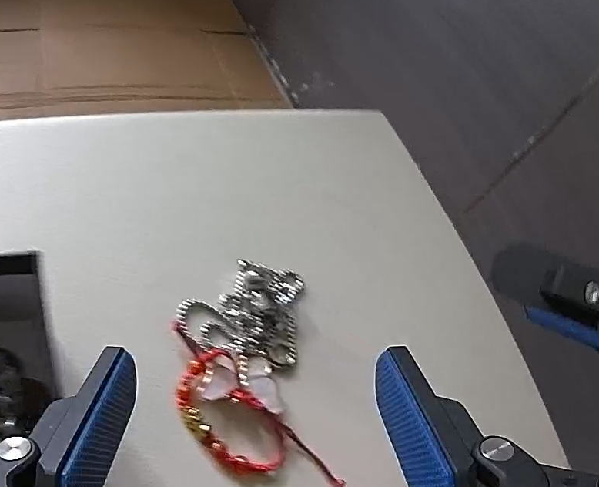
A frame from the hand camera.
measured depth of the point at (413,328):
0.277 m
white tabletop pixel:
(109,189)
